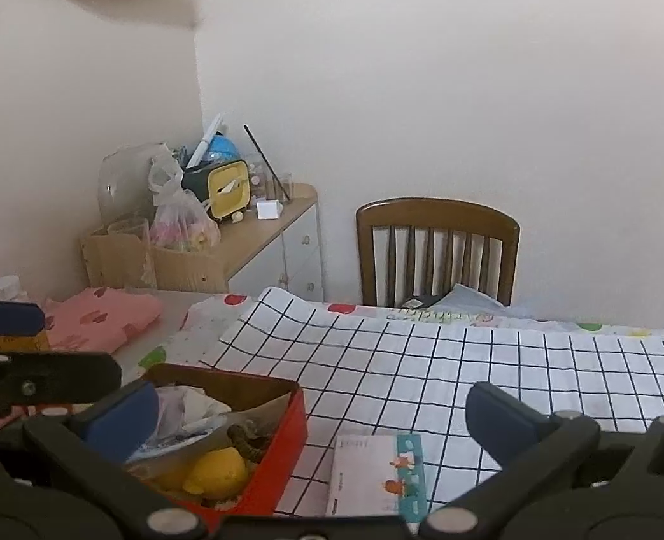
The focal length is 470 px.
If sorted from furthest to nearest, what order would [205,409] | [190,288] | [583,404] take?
1. [190,288]
2. [583,404]
3. [205,409]

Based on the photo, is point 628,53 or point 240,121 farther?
point 240,121

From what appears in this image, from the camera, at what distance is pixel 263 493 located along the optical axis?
1.177ft

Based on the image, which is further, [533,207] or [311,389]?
[533,207]

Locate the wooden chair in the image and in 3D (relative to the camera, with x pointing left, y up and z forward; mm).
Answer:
(438, 251), at (-297, 51, 1306)

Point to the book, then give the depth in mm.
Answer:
(379, 477), 389 mm

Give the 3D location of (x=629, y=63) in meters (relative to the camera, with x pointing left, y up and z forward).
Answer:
(-0.810, 0.557, 1.009)

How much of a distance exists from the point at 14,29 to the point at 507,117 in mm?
1188

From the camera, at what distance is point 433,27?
1.130 m

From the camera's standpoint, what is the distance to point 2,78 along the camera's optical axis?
26.29 inches

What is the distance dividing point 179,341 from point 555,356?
0.534 meters

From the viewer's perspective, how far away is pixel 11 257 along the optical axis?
738 millimetres

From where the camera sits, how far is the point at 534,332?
633 millimetres

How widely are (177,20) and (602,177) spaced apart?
50.81 inches

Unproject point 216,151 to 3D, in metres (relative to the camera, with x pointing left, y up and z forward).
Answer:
(0.319, 0.328, 1.260)

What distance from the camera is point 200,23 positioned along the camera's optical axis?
1.274 meters

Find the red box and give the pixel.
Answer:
(261, 414)

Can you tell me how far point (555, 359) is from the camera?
56.5cm

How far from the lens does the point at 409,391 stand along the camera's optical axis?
0.540 metres

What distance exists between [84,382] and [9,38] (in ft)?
2.857
